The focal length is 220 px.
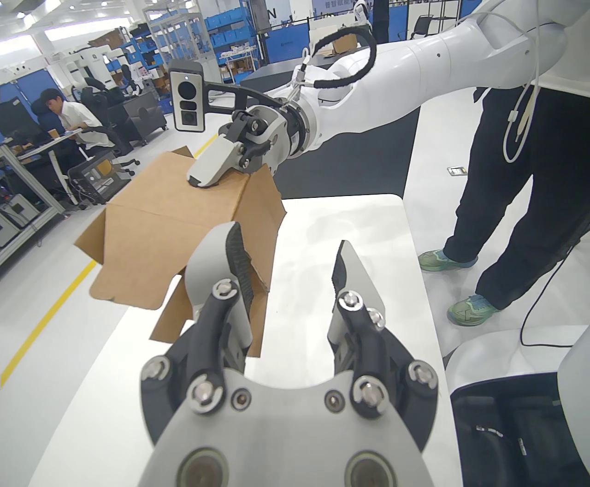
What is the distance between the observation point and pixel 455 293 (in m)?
1.031

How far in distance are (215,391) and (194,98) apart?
0.277 metres

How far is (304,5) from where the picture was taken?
4.823 m

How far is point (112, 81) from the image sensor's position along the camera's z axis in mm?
3181

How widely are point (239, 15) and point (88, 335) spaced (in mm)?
6773

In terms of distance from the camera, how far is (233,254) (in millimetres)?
109

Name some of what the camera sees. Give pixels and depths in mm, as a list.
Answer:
- carton (170, 216): 150 mm
- table (350, 222): 516 mm

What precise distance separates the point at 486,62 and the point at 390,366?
1.402 ft

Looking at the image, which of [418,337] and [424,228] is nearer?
[418,337]

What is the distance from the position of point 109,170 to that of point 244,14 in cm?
505.1

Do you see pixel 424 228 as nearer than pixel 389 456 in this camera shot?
No

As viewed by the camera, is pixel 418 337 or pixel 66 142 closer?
pixel 418 337

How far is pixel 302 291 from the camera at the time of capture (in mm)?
420

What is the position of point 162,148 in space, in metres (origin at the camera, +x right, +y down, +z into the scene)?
(-1.939, -1.511, 3.324)

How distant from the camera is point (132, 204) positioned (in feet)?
0.482

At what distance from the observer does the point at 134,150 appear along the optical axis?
356.1 cm

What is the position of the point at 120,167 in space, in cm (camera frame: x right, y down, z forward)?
(-210.5, -99.9, 267.9)

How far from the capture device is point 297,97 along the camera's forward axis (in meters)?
0.253
